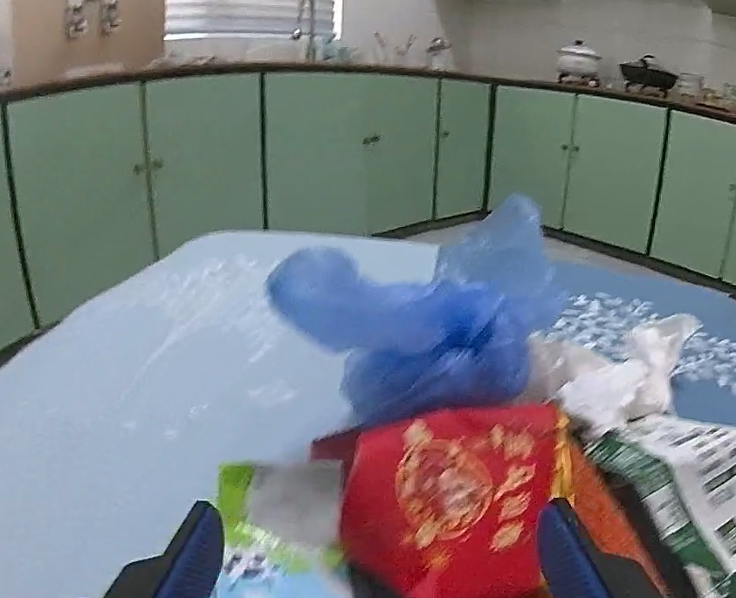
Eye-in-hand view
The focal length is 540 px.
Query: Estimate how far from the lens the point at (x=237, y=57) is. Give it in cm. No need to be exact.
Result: 173 centimetres
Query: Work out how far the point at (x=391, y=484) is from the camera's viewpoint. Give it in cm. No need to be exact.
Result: 17 centimetres
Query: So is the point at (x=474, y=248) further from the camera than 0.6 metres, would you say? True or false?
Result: false
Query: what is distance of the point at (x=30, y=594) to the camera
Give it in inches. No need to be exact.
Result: 6 inches
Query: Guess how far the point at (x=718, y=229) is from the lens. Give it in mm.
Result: 1884 millimetres
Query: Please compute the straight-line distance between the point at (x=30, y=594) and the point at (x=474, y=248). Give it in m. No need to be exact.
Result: 0.27 metres
